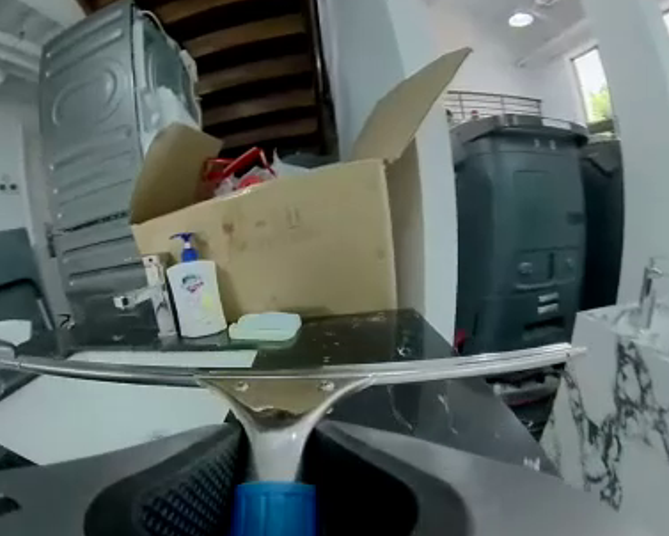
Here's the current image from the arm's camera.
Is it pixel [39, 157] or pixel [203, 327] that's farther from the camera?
Pixel [39, 157].
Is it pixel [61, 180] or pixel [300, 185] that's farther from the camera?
Pixel [61, 180].
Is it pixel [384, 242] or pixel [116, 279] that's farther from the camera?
Pixel [116, 279].
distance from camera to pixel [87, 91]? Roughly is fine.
614 millimetres.
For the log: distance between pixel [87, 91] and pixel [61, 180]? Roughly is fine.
346 millimetres.
